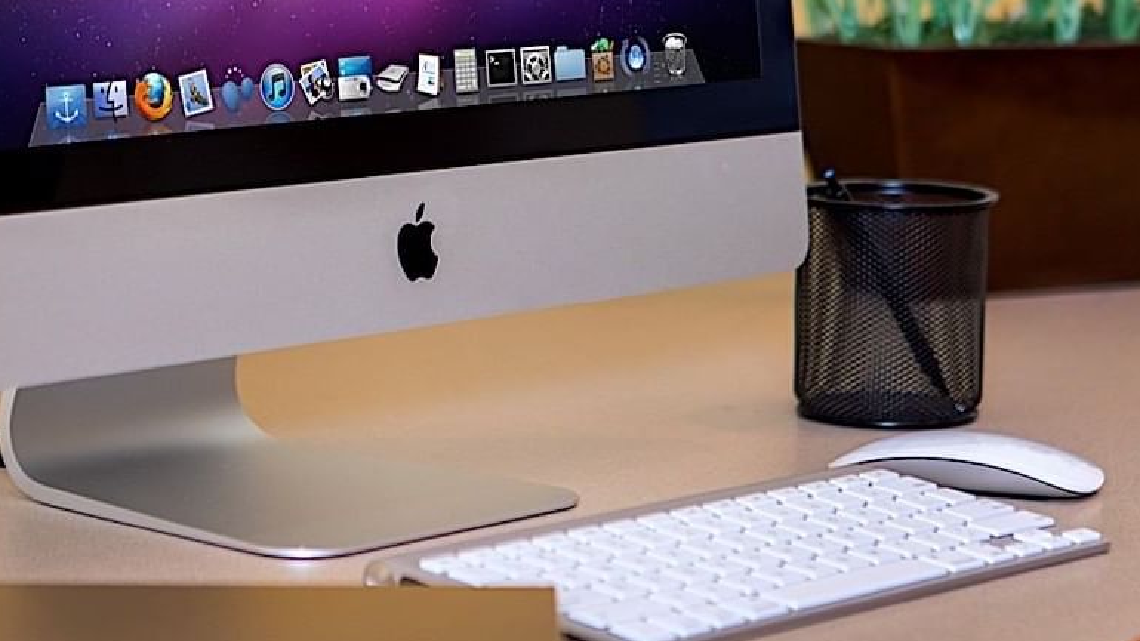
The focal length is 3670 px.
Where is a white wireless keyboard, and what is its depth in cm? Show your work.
Position in the image: (752, 558)
Opposite edges: (366, 578), (1100, 533)
Apparent span = sqrt((1100 - 366)^2 + (578 - 533)^2) = 735 px
Physical span: about 24.7 cm
Distance = focal length * physical span / apparent span = 3670 * 24.7 / 735 = 123.3 cm
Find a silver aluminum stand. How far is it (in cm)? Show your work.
Position in the image: (231, 472)
Opposite edges: (0, 425), (569, 505)
Apparent span = sqrt((569 - 0)^2 + (505 - 425)^2) = 575 px
Physical span: about 21.3 cm
Distance = focal length * physical span / apparent span = 3670 * 21.3 / 575 = 135.9 cm
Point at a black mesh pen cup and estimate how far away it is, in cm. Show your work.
Position in the image: (893, 304)
Opposite edges: (877, 425), (908, 181)
Apparent span = sqrt((908 - 877)^2 + (425 - 181)^2) = 246 px
Physical span: about 9.9 cm
Distance = focal length * physical span / apparent span = 3670 * 9.9 / 246 = 147.7 cm
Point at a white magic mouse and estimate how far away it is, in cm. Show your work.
Position in the image: (982, 464)
Opposite edges: (834, 461), (1102, 478)
Apparent span = sqrt((1102 - 834)^2 + (478 - 461)^2) = 269 px
Physical span: about 9.8 cm
Distance = focal length * physical span / apparent span = 3670 * 9.8 / 269 = 133.7 cm
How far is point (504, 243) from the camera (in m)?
1.372
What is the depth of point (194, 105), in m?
1.292
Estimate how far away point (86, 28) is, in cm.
126.9
